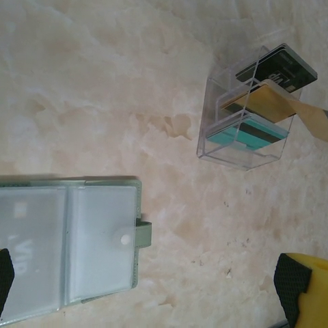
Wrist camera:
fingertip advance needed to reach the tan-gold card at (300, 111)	21.0 centimetres
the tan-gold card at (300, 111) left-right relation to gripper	Right
